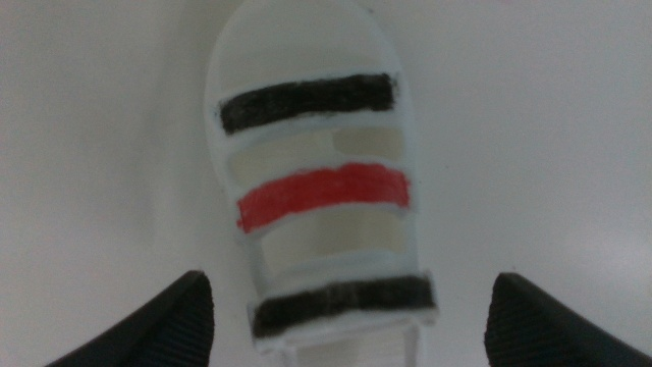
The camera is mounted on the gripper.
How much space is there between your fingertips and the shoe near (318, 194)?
3.6 centimeters

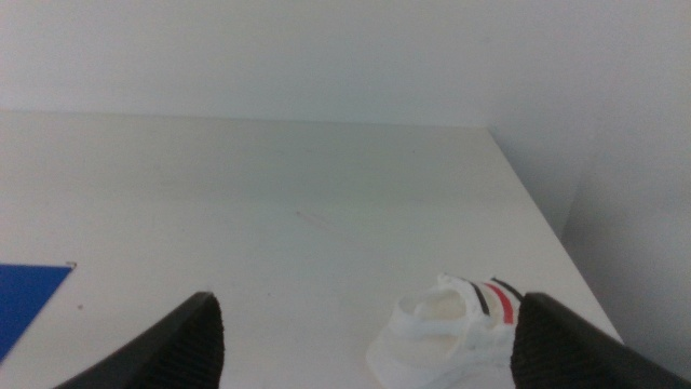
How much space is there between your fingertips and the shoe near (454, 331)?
18.4 centimeters

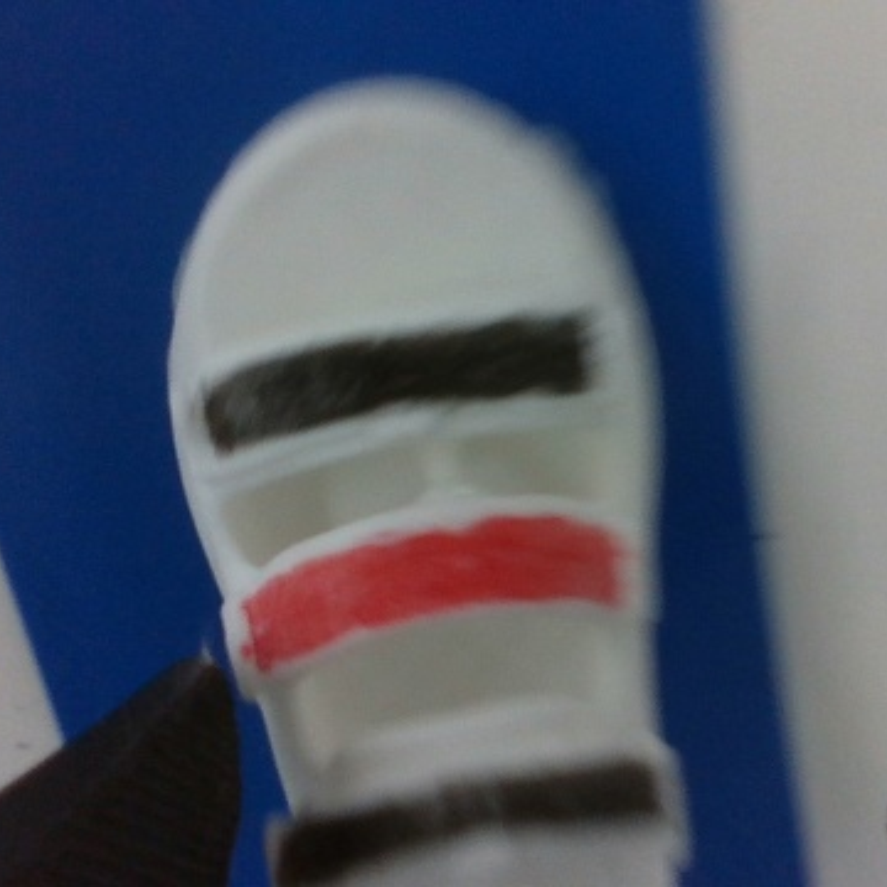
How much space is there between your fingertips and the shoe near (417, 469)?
3.4 centimeters

